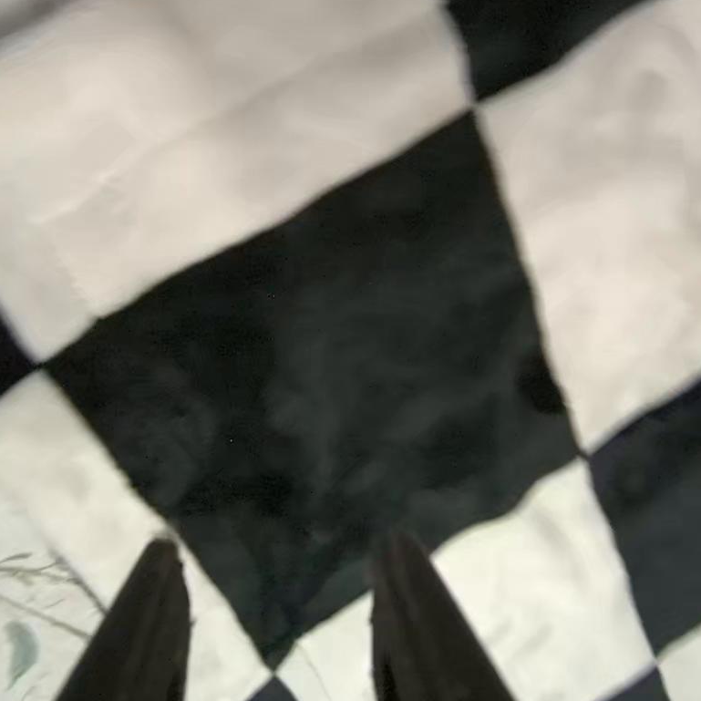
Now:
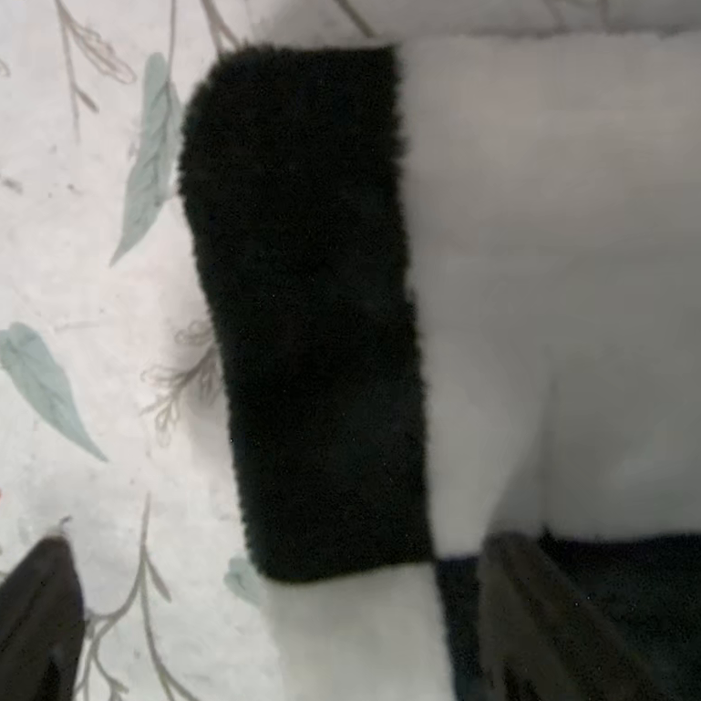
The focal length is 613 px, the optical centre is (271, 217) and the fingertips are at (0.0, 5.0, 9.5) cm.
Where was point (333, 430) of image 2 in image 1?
out of view
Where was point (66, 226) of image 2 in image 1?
out of view
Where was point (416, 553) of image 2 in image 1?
[27, 368]
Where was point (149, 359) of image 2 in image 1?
out of view
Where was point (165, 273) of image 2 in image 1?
out of view
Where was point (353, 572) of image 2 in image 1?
out of view
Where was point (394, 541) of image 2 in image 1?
[10, 367]
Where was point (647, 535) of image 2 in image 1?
[145, 291]
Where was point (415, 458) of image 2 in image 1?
out of view
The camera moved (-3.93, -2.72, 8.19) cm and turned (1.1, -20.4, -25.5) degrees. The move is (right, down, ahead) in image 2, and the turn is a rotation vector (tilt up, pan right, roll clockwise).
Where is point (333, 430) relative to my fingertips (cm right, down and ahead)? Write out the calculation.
Same point in image 1: out of view, so can't triangulate
Depth by eye ≈ 9.2 cm
Right of the camera ≈ 0.9 cm
Down from the camera ≈ 3.0 cm
Offset = (right, down, depth) - fingertips = (0.9, 3.0, 9.2) - (0.0, 5.0, 9.5) = (0.9, -2.0, -0.3) cm
Is that point where the fingertips would close? no
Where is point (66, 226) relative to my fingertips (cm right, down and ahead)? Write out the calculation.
Same point in image 1: out of view, so can't triangulate
Depth by eye ≈ 11.0 cm
Right of the camera = (x - centre x) · depth / focal length = (66 - 271) · 11.0 / 613 = -3.7 cm
Down from the camera = (y - centre y) · depth / focal length = (226 - 217) · 11.0 / 613 = 0.2 cm
Offset = (right, down, depth) - fingertips = (-3.7, 0.2, 11.0) - (0.0, 5.0, 9.5) = (-3.7, -4.8, 1.5) cm
Is that point where the fingertips would close? no
